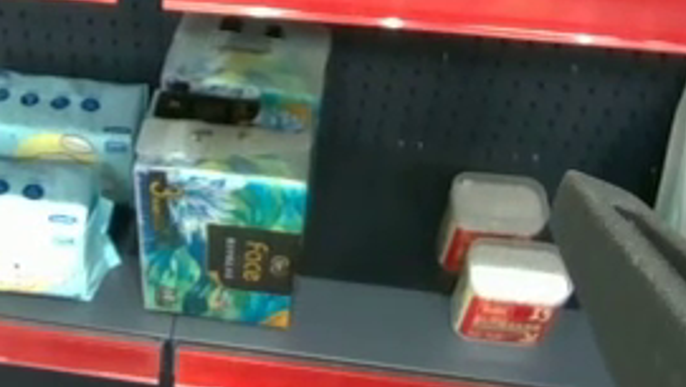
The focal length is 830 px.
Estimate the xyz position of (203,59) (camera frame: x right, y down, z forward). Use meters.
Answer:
(-0.116, -0.112, 0.685)

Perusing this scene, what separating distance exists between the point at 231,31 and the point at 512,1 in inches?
12.64

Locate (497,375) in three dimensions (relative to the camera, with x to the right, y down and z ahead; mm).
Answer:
(129, 157, 740)

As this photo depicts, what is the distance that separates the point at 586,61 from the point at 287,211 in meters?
0.337

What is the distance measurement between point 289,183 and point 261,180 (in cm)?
2.1

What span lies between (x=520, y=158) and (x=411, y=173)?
105mm

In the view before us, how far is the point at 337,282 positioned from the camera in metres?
0.790

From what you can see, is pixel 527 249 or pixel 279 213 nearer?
pixel 279 213

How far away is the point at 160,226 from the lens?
2.112 ft

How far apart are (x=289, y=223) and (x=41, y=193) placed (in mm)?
221

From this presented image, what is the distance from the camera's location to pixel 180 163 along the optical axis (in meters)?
0.602

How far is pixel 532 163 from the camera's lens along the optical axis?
2.857 ft

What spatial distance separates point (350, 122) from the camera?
0.838 meters

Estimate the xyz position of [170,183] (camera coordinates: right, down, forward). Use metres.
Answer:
(-0.129, -0.008, 0.610)

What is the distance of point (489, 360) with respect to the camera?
75.0 cm

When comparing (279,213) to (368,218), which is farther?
(368,218)

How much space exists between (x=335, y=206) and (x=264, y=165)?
237 mm

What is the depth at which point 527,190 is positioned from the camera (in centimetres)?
80.1

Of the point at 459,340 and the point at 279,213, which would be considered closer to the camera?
the point at 279,213

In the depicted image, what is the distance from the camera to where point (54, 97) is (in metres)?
0.750

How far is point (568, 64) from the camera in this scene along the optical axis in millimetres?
805
